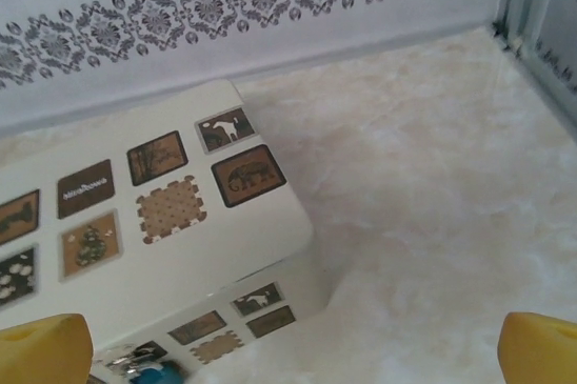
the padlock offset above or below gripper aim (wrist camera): 5.4in down
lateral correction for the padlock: left
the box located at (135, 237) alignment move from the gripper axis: 3.6in left, 2.5in down
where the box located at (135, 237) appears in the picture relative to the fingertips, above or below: above
